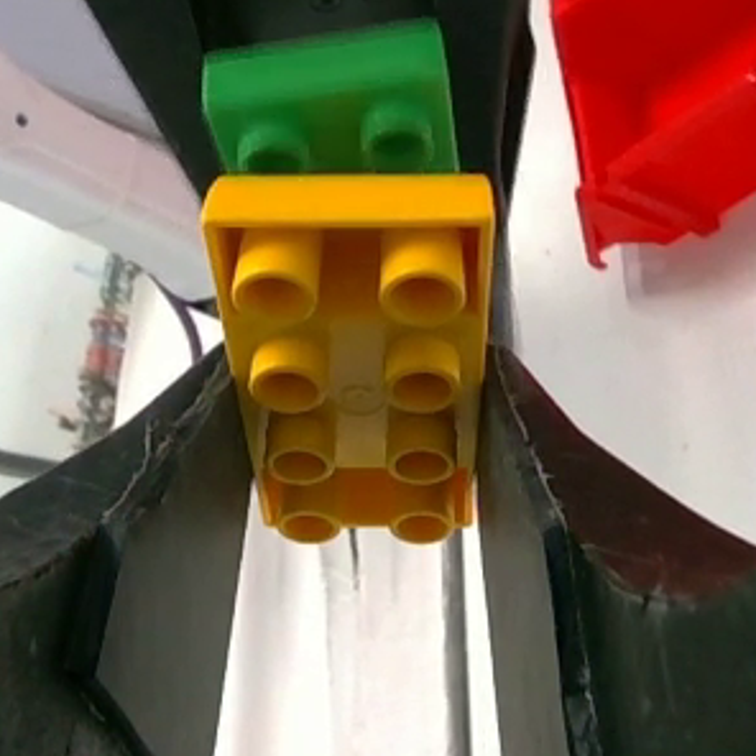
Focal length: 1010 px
Suppose the photo is turned upside down. Does the yellow lego at x=348, y=274 end up nearer the top than the green lego at x=343, y=103?
Answer:
yes
Treating the image as a 2D array with row 0 at the bottom, is the yellow lego at x=348, y=274 in a higher-numbered row than the green lego at x=343, y=103?
Answer:
no
